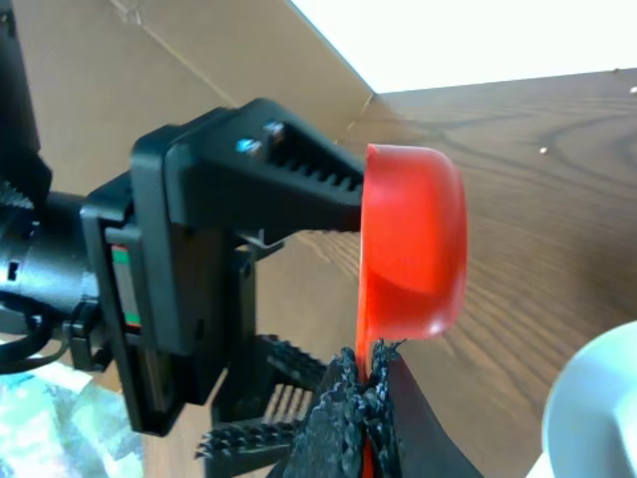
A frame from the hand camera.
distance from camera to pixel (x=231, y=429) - 17.3 centimetres
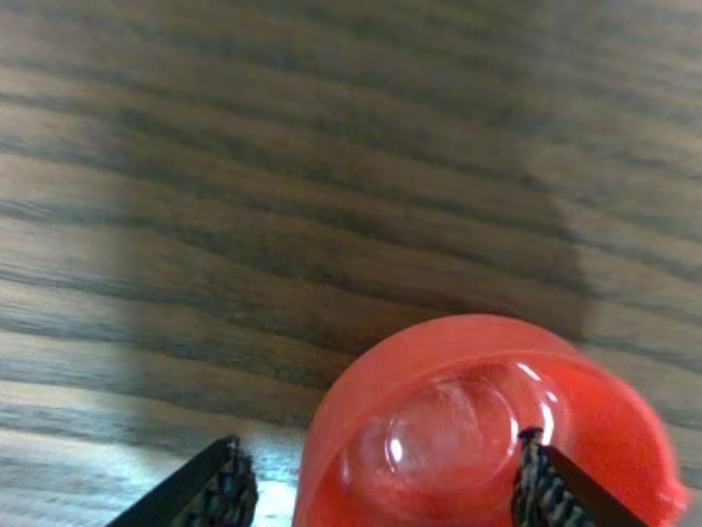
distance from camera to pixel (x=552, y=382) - 10.4 centimetres
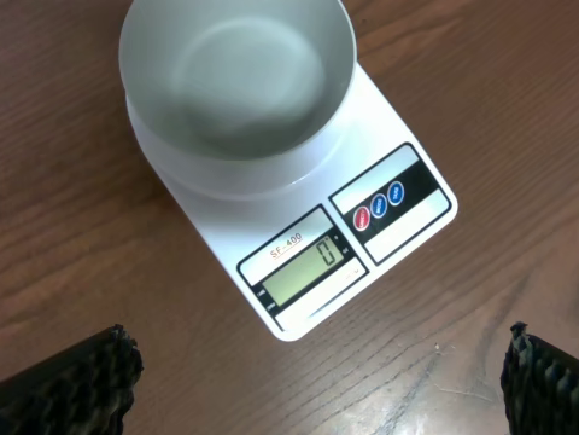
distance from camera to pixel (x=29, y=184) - 27.8 centimetres
